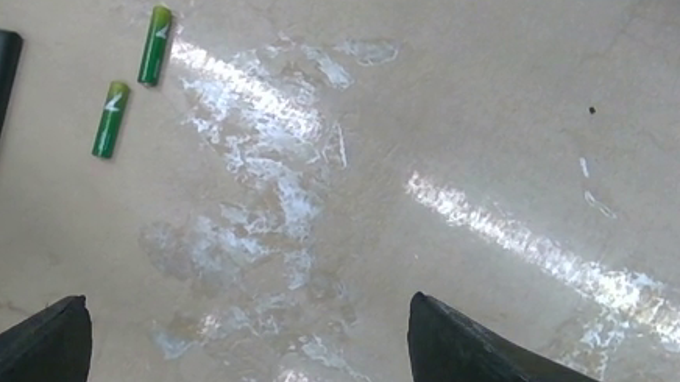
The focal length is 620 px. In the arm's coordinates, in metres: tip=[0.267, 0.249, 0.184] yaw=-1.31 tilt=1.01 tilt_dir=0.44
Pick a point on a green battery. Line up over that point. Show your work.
Green battery: pixel (158, 31)
Going straight down, the gripper lands at: (337, 307)
Offset right in the image ~ -0.095 m
Offset up in the image ~ 0.151 m
Image right, in the arm's axes = (cos(yaw), sin(yaw)) = (cos(-1.31), sin(-1.31)) = (0.258, -0.966)
Image up, in the arm's axes = (-sin(yaw), cos(yaw)) = (0.966, 0.258)
Move = offset right * image right + offset up * image up = -0.095 * (0.258, -0.966) + 0.151 * (0.966, 0.258) = (0.121, 0.131) m
New position = tip + move = (0.267, 0.249) + (0.121, 0.131) = (0.388, 0.380) m
Distance to move = sqrt(0.121**2 + 0.131**2) = 0.178 m
Lined up before the move (within 0.02 m)? 0.178 >= 0.02, so no
